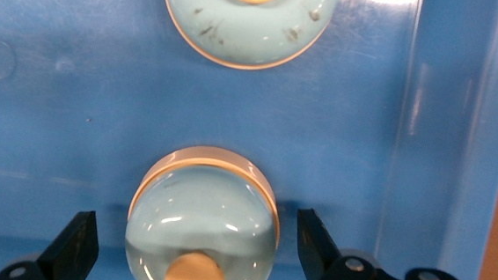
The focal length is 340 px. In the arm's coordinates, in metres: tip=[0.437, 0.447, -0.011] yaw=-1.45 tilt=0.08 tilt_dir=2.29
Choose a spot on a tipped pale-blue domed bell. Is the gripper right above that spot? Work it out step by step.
Tipped pale-blue domed bell: pixel (200, 218)
Going straight down, the gripper lands at: (197, 216)
Offset right in the image ≈ 0.007 m
Offset up in the image ≈ 0.023 m
Image right, in the arm's axes = (cos(yaw), sin(yaw)) = (cos(-1.45), sin(-1.45)) = (0.121, -0.993)
Image up, in the arm's axes = (-sin(yaw), cos(yaw)) = (0.993, 0.121)
Move = offset right * image right + offset up * image up = 0.007 * (0.121, -0.993) + 0.023 * (0.993, 0.121) = (0.024, -0.004) m
Target = tip + move = (0.437, 0.447) + (0.024, -0.004) = (0.461, 0.443) m
Length of the move = sqrt(0.024^2 + (-0.004)^2) = 0.024 m
Lined up (within 0.02 m)? 0.024 >= 0.02, so no
